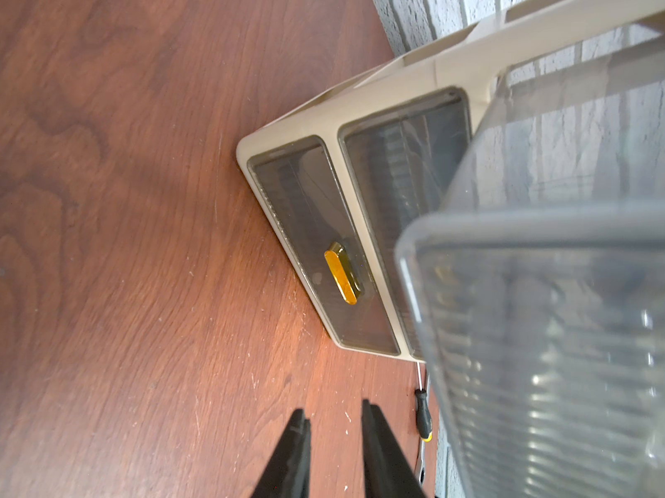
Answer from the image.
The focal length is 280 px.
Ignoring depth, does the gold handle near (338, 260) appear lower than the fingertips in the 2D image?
no
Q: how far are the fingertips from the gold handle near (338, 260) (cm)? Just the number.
11.2
